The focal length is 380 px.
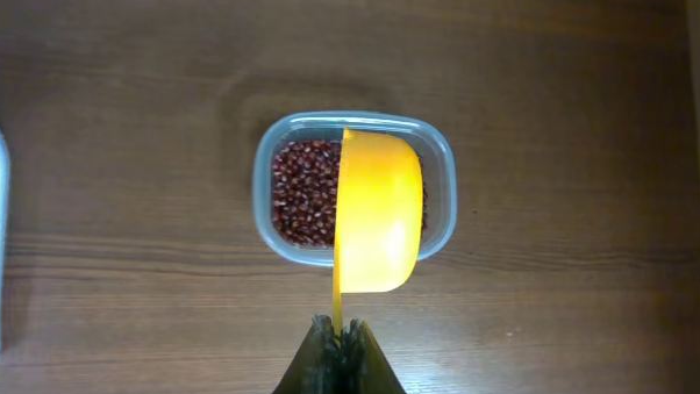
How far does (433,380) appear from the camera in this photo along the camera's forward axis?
0.366 metres

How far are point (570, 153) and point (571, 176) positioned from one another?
0.026 meters

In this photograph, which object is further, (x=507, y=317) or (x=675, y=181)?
(x=675, y=181)

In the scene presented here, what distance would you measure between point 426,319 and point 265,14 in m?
0.340

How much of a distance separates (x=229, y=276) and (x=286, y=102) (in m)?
0.171

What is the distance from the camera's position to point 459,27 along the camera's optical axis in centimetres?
41.9

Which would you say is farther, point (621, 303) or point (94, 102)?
point (621, 303)

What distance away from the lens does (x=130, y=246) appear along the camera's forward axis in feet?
1.055

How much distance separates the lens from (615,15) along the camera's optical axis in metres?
0.472

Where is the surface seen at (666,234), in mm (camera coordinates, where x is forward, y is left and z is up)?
(448, -376, -44)

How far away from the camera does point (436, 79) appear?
1.329 ft

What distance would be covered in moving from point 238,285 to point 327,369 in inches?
11.35

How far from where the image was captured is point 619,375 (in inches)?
16.23

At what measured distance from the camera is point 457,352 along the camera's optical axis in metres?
0.375

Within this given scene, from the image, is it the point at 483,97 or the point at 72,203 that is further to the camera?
the point at 483,97

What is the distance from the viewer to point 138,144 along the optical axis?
0.332 metres

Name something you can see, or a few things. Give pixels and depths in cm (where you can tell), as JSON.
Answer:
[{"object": "yellow-orange scoop", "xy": [377, 212]}, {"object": "container", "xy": [265, 228], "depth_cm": 27.5}]

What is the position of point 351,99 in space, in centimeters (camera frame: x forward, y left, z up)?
(38.1, -0.2, 9.8)
